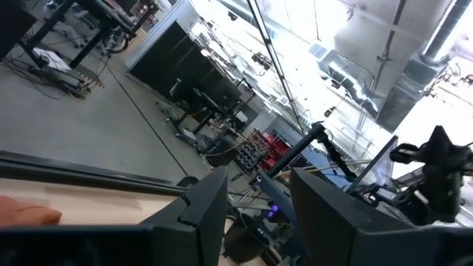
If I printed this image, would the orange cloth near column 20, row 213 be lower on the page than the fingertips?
yes
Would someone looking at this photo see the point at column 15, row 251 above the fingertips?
no
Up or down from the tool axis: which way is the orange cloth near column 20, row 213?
down
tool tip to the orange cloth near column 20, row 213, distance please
27.8 cm
